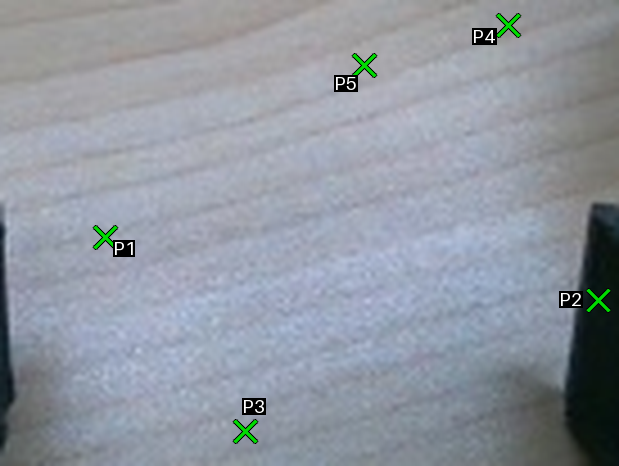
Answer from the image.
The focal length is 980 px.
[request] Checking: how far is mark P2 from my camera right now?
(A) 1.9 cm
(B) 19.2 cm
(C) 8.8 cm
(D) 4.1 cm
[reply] (C)
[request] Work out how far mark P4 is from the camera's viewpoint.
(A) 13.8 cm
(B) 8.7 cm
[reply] (A)
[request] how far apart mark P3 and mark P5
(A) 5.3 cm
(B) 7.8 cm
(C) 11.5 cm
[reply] (A)
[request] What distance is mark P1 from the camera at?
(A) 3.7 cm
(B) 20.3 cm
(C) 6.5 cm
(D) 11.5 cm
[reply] (D)
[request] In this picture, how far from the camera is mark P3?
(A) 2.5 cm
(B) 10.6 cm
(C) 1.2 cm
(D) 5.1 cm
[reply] (B)
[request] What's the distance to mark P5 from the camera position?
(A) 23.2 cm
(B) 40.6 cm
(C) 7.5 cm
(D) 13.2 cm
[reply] (D)
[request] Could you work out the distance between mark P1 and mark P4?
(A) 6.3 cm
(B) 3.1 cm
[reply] (A)
